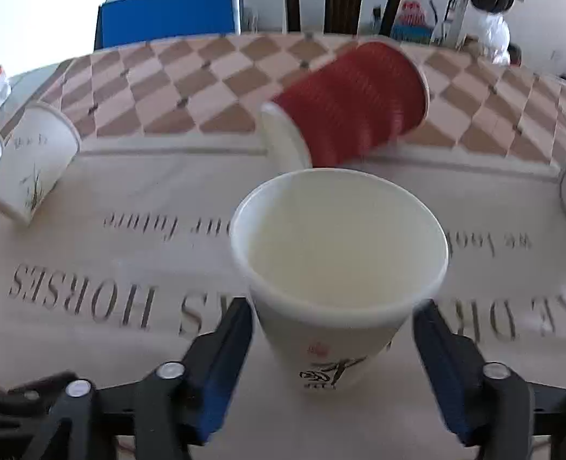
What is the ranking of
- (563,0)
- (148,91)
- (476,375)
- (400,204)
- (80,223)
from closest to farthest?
(476,375)
(400,204)
(80,223)
(148,91)
(563,0)

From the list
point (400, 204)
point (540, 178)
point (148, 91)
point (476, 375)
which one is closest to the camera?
point (476, 375)

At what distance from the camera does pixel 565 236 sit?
16.8cm

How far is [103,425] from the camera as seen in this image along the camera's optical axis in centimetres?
6.3

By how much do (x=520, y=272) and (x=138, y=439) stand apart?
0.195m

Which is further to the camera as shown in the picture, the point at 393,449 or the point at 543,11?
the point at 543,11

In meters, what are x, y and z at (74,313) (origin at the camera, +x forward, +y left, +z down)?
(0.144, 0.109, 0.043)

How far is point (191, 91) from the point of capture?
9.34 inches

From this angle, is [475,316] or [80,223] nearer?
[475,316]

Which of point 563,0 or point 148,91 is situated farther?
point 563,0

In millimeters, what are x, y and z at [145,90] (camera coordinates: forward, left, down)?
(241, 117, -111)

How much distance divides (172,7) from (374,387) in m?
1.074

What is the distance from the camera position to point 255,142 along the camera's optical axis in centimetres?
20.6

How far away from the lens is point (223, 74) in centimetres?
25.0

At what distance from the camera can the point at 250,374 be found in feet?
0.434

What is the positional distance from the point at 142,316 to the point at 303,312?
0.100 meters

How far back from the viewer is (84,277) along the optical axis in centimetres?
15.5

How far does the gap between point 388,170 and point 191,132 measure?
13.1 centimetres

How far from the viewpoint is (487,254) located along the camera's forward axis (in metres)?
0.163

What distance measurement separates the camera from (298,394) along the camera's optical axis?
0.128 m

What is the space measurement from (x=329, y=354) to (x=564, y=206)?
0.721 feet

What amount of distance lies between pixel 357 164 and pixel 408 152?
1.51 inches

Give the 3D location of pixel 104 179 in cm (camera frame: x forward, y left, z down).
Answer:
(19.0, 11.5, -3.0)
